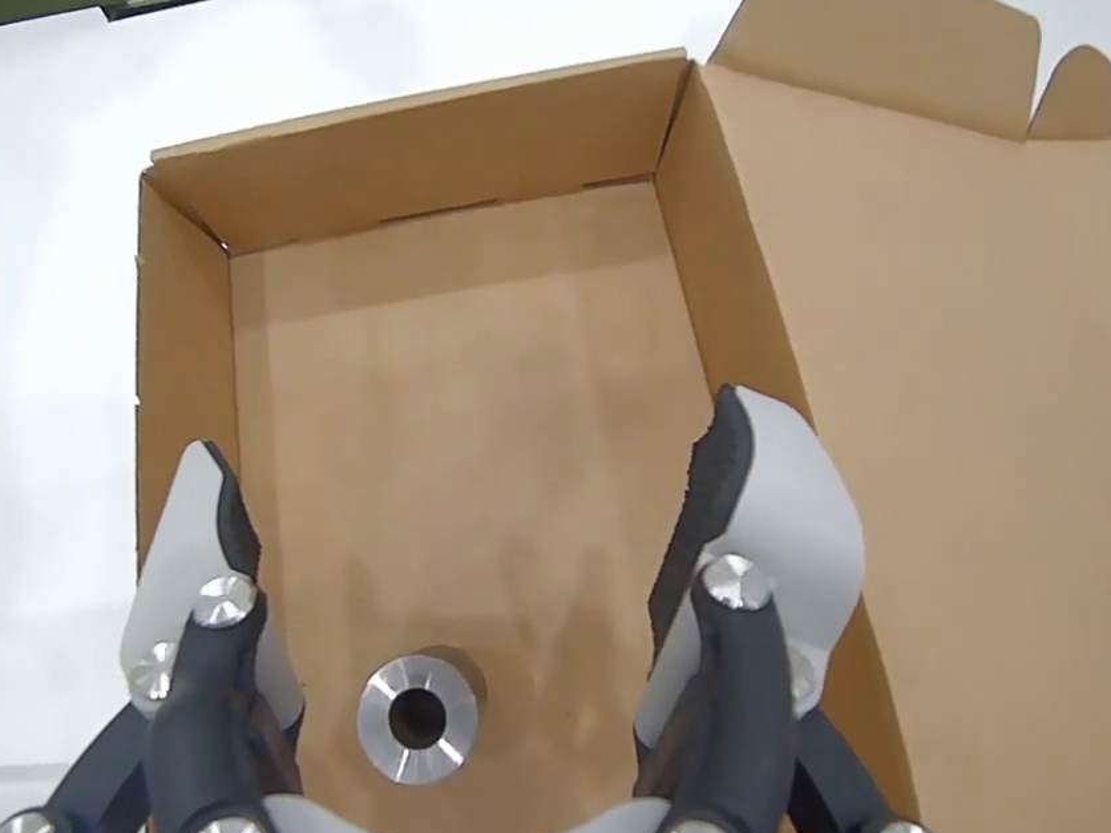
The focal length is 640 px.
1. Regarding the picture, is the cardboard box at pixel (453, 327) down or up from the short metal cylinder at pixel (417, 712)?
up
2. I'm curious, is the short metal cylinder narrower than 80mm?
yes
